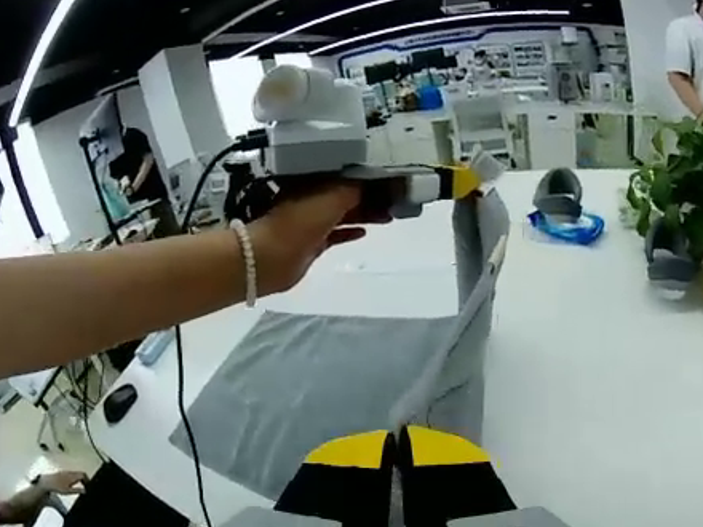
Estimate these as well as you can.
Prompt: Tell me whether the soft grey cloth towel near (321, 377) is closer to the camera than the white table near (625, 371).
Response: No.

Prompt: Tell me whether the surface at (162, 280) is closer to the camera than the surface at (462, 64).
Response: Yes.

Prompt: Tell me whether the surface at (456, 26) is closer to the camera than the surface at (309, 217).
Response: No.

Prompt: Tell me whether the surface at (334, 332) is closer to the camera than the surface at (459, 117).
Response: Yes.

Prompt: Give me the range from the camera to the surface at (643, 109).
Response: Roughly 1963 millimetres.

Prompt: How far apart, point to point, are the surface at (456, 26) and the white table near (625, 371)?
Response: Roughly 6875 millimetres.

